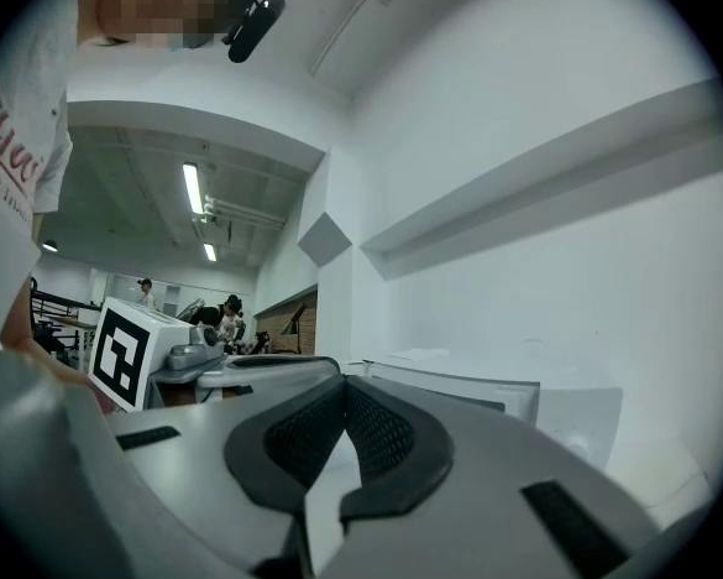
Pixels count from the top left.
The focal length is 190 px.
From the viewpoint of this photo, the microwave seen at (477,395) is 0.22 metres away.
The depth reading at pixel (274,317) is 3.11 metres.
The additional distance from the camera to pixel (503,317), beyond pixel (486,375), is 0.25 metres.
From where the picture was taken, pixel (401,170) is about 0.69 metres away.
